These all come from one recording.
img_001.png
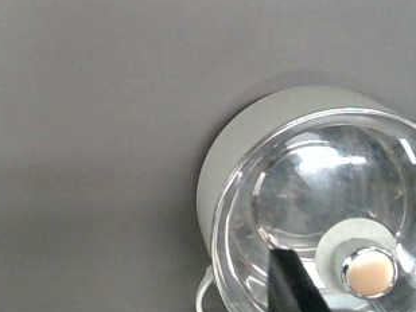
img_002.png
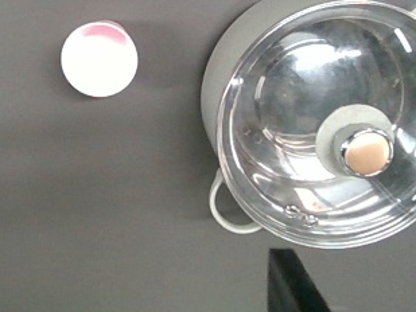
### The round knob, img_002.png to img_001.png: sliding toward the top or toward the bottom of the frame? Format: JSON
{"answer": "toward the bottom"}

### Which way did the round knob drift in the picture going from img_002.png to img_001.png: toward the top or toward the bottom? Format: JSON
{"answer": "toward the bottom"}

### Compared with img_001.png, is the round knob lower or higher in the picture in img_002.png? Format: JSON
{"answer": "higher"}

